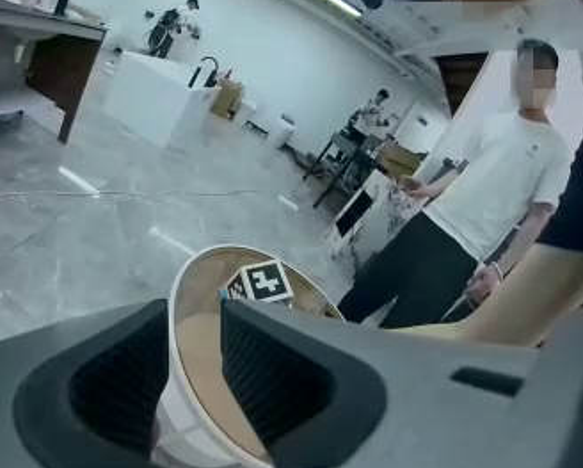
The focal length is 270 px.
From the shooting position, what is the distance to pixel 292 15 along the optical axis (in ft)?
12.701

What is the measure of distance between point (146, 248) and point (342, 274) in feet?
5.352

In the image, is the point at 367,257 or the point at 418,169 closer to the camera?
the point at 367,257

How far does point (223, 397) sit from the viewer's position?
0.691m

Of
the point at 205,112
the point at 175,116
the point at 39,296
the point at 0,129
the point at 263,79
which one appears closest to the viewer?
the point at 39,296

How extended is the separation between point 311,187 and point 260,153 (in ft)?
2.933

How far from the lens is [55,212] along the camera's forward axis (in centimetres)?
82.4

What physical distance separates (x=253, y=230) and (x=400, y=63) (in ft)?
14.303

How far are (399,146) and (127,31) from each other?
5087mm

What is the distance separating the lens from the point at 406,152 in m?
3.355

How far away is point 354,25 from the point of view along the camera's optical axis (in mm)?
3975

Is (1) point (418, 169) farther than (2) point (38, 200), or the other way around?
(1) point (418, 169)

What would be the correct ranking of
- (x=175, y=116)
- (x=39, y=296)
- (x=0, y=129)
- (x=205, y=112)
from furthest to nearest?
(x=205, y=112) → (x=175, y=116) → (x=0, y=129) → (x=39, y=296)

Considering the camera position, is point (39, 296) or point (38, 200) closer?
point (39, 296)

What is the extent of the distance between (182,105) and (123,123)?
55.2 cm

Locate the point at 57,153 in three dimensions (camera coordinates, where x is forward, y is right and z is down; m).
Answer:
(1.020, -1.224, -0.387)

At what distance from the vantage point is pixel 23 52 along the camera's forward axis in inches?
28.34

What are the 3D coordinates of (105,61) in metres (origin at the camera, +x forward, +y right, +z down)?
(2.756, -2.613, -2.541)

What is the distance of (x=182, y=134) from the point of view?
211.6cm

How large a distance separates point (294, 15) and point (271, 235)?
419.9 centimetres

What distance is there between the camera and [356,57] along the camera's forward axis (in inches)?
173.16

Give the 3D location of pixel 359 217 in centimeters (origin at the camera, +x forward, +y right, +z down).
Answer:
(236.4, 56.9, -12.3)

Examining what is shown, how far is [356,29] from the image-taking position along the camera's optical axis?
401.0 centimetres
